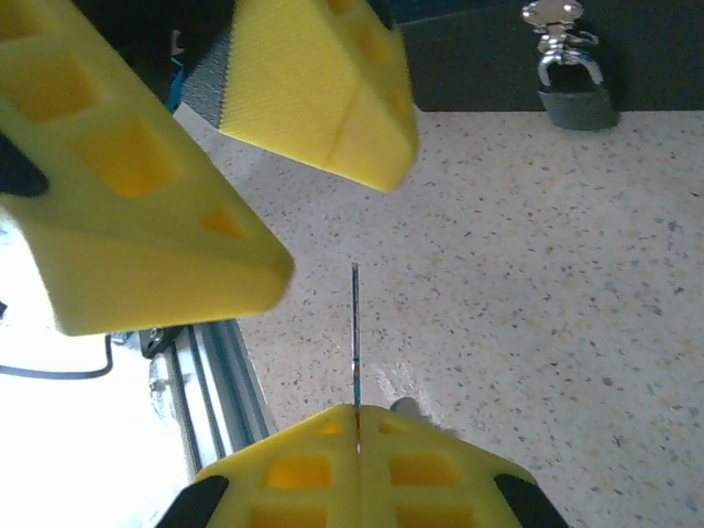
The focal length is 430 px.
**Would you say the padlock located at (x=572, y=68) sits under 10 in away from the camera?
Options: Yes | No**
Yes

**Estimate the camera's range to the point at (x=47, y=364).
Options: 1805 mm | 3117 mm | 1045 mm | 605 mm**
605 mm

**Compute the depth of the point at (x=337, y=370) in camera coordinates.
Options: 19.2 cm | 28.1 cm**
28.1 cm

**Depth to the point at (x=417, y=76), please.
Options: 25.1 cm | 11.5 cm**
25.1 cm

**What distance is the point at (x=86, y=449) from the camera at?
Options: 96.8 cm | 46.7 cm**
46.7 cm

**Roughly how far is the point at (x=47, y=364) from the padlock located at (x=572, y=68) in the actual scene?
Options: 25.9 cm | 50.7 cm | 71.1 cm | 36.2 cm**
71.1 cm

